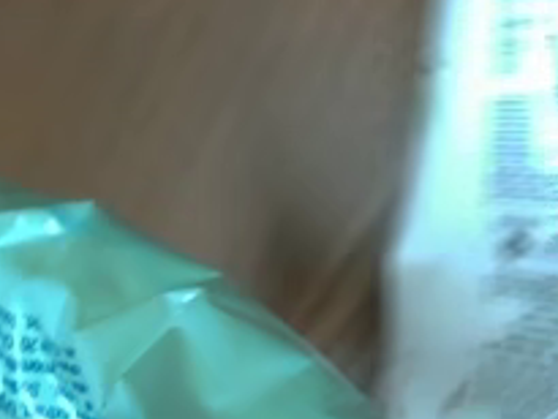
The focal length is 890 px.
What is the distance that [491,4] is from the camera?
0.248 meters

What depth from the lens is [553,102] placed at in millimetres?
241

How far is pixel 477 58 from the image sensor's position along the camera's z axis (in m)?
0.249

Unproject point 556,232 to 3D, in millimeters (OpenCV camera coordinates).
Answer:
(75, 7, 240)

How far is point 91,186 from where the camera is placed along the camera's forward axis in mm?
327

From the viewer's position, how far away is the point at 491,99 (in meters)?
0.247

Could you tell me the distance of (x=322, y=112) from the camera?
0.991ft

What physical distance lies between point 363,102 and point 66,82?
11.3 cm

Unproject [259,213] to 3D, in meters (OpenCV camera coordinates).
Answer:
(-0.006, 0.002, 0.306)

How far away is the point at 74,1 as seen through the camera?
33.5 centimetres

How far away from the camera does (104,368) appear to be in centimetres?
8.6

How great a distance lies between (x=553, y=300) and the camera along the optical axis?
0.240 metres

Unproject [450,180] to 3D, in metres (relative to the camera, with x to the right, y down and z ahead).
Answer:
(0.049, -0.008, 0.253)
